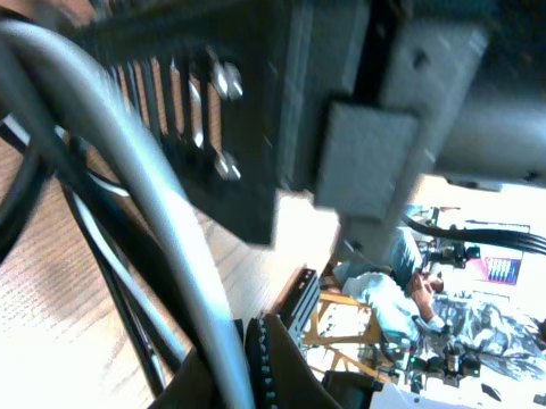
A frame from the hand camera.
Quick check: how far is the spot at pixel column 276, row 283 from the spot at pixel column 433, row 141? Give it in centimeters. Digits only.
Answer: 47.6
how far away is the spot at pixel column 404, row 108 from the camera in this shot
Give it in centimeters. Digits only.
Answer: 6.8
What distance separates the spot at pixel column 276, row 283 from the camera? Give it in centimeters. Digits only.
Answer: 53.0
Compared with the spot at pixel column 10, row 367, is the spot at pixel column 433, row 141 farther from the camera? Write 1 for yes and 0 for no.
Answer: 0
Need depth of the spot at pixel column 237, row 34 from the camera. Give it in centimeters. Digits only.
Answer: 6.6
